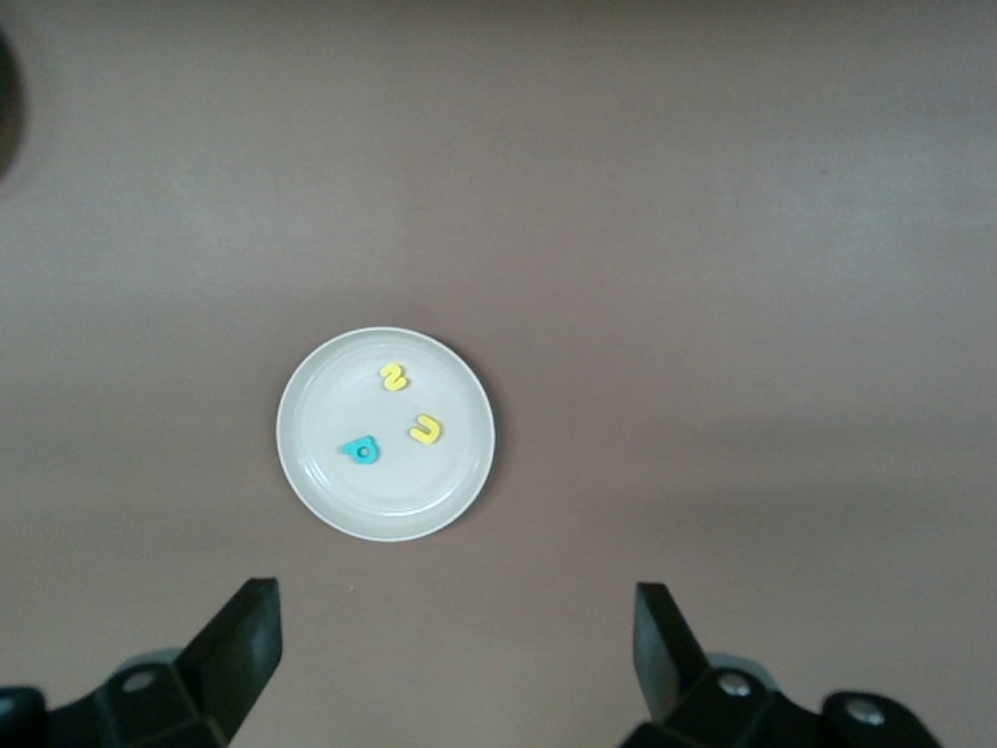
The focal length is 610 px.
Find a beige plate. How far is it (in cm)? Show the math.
Location: (390, 502)
Edge pixels: (276, 434), (494, 434)
Size in pixels = 494 - 276 = 218 px
Physical size ≈ 20.0 cm
Depth = focal length · physical size / size in pixels = 610 · 20.0 / 218 = 56.0 cm
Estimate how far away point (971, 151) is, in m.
0.526
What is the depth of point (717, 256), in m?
0.543
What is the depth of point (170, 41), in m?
0.531
